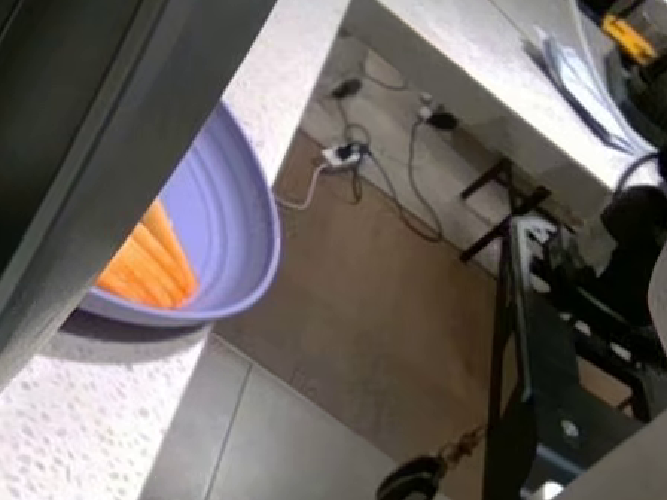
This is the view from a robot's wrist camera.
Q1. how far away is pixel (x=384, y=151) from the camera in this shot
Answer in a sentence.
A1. From the viewpoint of this photo, pixel (x=384, y=151) is 2447 mm away.

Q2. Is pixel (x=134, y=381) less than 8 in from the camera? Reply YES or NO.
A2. NO

